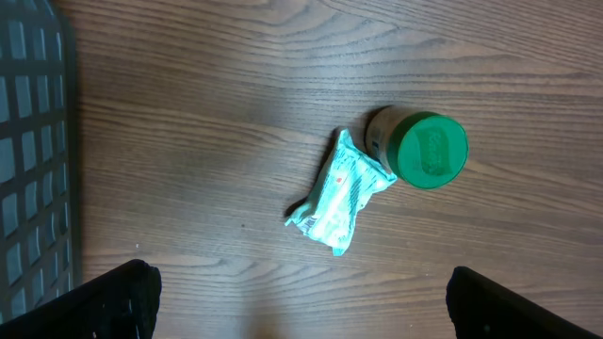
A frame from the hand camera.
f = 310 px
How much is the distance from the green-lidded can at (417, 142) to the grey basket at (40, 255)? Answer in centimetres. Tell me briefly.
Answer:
They're about 31.0 cm apart.
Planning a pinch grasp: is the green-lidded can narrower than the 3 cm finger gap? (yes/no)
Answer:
no
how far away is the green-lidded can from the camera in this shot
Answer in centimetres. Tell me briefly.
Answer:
Its depth is about 25.4 cm.
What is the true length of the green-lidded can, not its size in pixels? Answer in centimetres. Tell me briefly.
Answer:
It comes to about 9.5 cm.
